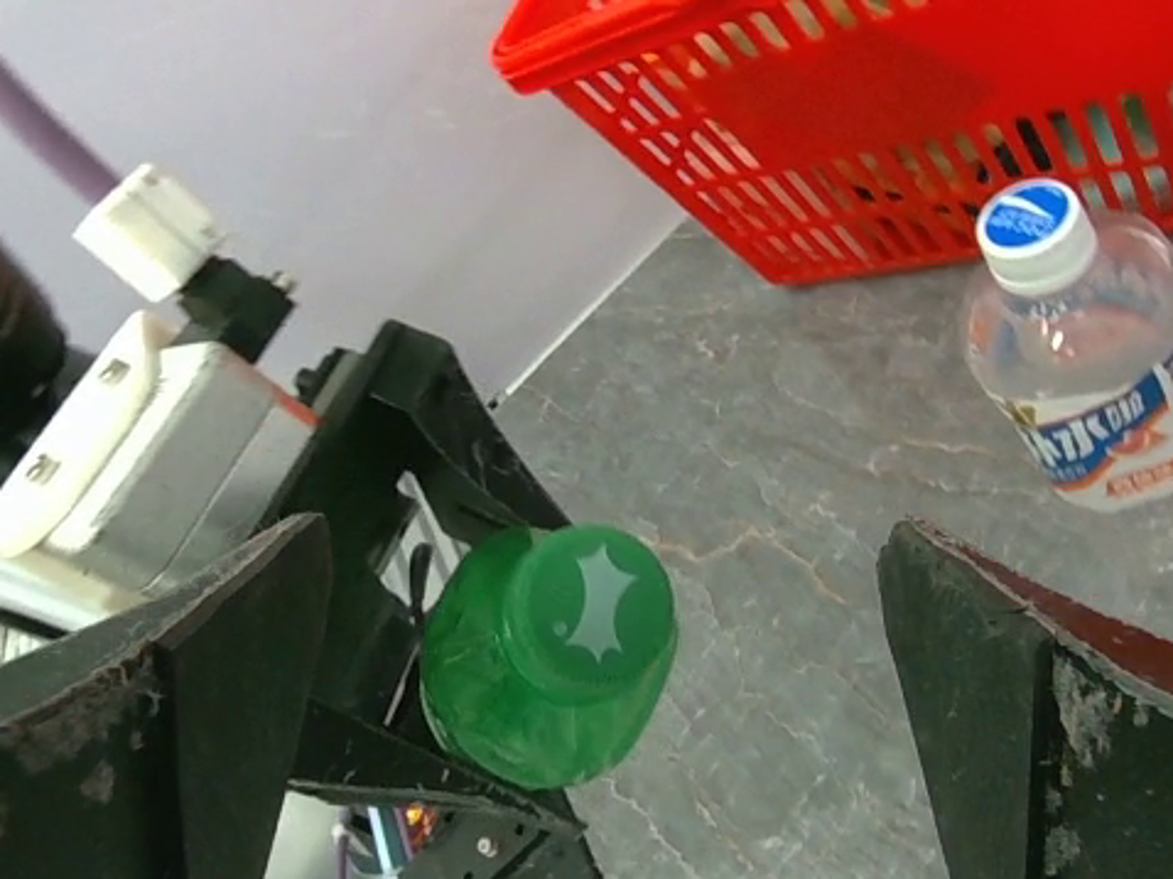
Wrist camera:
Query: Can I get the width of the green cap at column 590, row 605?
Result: Approximately 3.0 cm.
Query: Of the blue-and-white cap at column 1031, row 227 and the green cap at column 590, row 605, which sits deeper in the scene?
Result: That's the blue-and-white cap.
